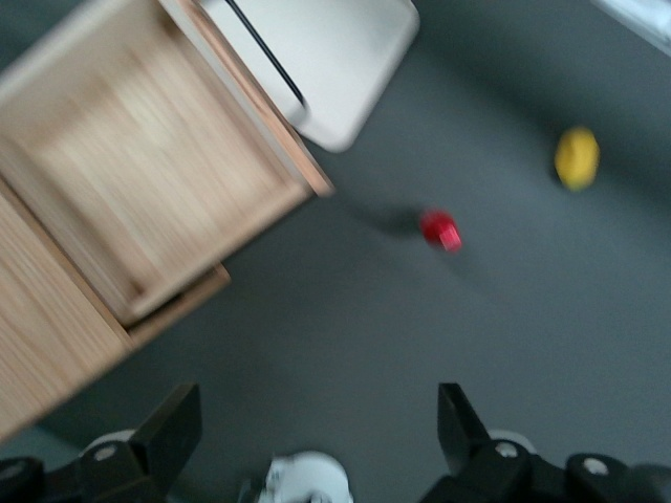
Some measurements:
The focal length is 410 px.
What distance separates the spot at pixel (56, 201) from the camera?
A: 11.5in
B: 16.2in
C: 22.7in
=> B: 16.2in
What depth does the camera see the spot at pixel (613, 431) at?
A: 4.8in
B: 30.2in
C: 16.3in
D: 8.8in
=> B: 30.2in
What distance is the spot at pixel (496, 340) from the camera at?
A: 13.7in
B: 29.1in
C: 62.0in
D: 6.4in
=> B: 29.1in
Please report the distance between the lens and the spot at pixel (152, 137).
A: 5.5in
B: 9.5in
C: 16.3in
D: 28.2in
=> C: 16.3in
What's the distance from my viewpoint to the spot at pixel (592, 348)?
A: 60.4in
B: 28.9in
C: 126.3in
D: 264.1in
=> B: 28.9in
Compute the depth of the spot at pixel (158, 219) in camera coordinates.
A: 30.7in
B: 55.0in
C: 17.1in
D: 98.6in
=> C: 17.1in
